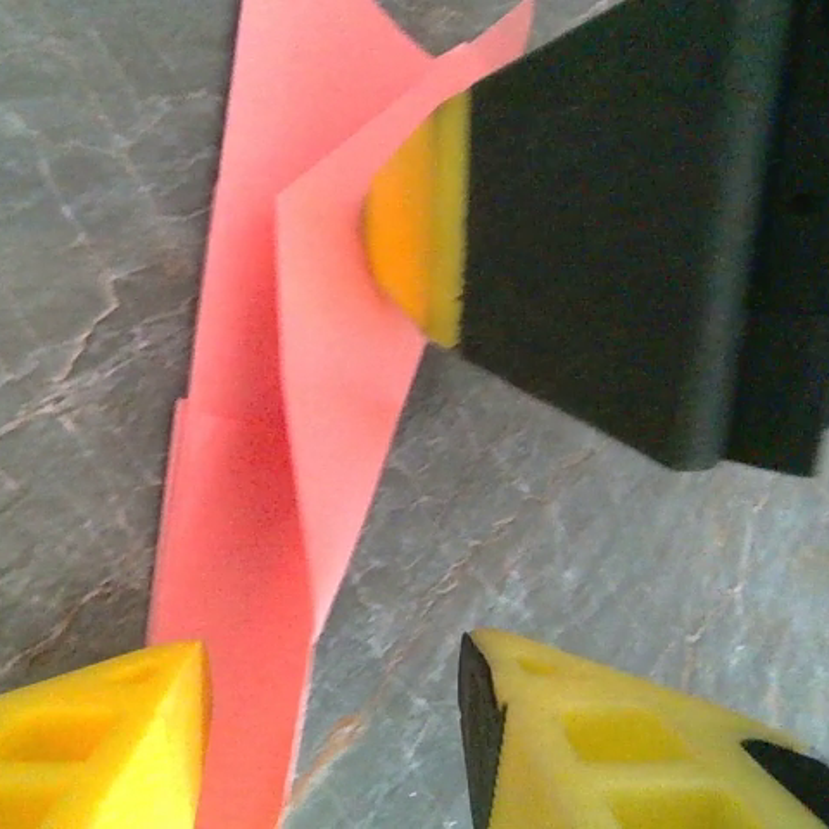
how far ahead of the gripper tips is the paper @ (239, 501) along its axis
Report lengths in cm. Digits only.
3

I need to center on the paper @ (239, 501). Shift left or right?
left

